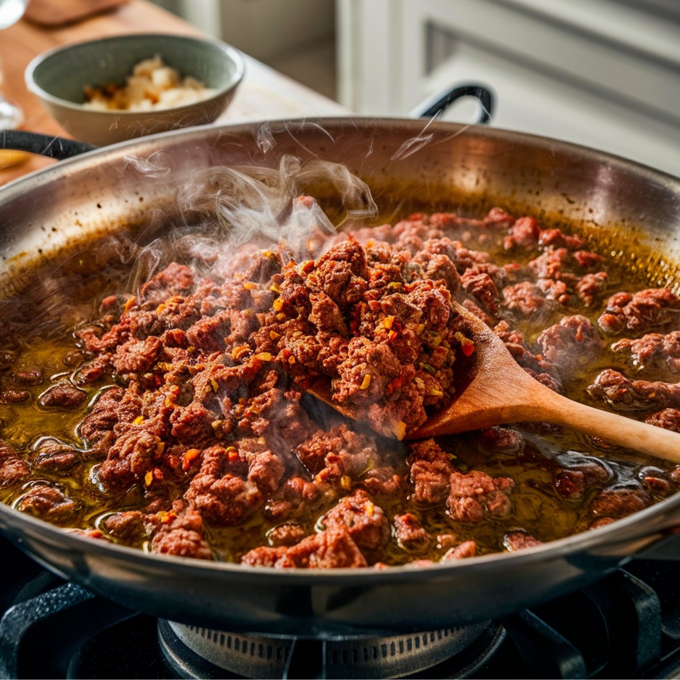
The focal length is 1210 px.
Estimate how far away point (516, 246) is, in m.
0.676
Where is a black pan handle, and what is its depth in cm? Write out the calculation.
Location: (454, 96)
Edges: (411, 111), (493, 98)
Size in the image = √((493 − 411)² + (111 − 98)²) = 83 px
Real size ≈ 4.8 cm
Depth = focal length × real size ÷ size in the image = 1210 × 4.8 ÷ 83 = 70.0 cm
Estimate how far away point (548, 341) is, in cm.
61.0
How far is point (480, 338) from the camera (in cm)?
58.3
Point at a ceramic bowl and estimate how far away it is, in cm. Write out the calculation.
Location: (119, 64)
Edges: (32, 90), (242, 74)
Size in the image = √((242 − 32)² + (90 − 74)²) = 211 px
Real size ≈ 13.8 cm
Depth = focal length × real size ÷ size in the image = 1210 × 13.8 ÷ 211 = 79.1 cm
